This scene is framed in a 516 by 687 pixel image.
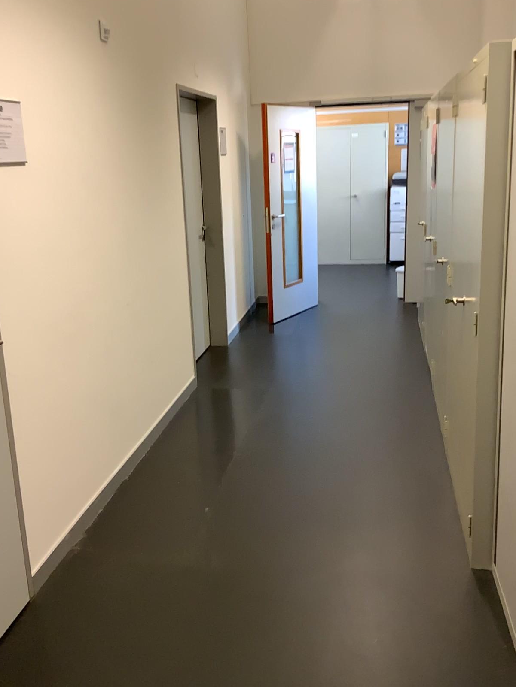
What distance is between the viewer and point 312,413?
14.0ft

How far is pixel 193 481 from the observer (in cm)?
345

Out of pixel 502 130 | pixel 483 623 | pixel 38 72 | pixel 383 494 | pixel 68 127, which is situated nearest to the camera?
pixel 502 130

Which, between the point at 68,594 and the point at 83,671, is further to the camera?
the point at 68,594

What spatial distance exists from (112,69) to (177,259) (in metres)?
1.37

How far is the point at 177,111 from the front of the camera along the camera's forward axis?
4.37 m

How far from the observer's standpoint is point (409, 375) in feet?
16.1

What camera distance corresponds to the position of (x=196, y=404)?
448 cm

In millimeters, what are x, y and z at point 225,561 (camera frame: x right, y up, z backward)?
(-128, -866, -2754)

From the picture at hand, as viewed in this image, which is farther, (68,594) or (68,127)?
(68,127)

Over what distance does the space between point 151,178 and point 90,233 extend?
0.97m

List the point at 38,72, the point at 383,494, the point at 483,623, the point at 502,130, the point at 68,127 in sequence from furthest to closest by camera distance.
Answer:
1. the point at 383,494
2. the point at 68,127
3. the point at 38,72
4. the point at 483,623
5. the point at 502,130

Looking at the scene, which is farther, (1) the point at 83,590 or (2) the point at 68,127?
(2) the point at 68,127

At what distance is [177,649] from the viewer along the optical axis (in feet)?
7.51

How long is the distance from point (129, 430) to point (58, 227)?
1.32 metres

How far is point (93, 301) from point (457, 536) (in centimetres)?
188

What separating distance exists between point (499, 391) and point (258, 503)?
138 cm

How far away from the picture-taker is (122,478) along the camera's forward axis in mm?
3497

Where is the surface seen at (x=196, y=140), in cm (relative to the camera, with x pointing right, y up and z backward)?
(-44, 146, -486)

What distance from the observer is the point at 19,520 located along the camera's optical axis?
96.6 inches

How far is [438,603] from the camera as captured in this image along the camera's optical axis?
8.08 ft

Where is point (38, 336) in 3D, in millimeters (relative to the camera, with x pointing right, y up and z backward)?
(-826, 26, -2581)

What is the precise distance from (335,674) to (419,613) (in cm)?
42
